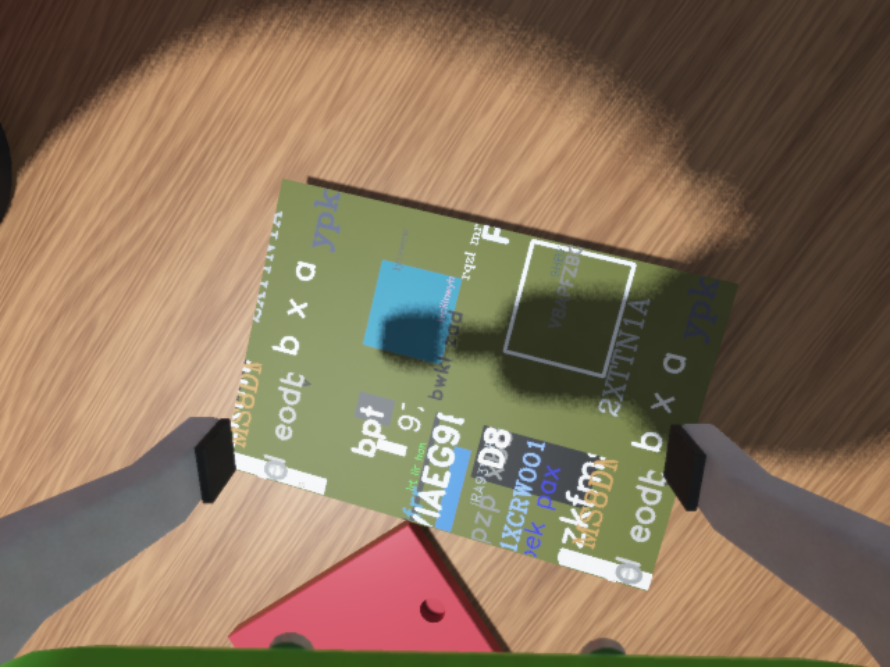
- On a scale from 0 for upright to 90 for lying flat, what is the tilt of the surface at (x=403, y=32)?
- 90°.
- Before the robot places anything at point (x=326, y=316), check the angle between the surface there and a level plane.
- 0°.
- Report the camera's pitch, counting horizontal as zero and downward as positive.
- 82°.
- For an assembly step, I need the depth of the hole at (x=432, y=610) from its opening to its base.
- 0.006 metres.
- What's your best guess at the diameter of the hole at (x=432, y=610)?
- 0.010 metres.
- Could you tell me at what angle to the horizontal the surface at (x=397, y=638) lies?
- 0°.
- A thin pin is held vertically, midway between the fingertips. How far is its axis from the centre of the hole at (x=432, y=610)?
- 0.092 metres.
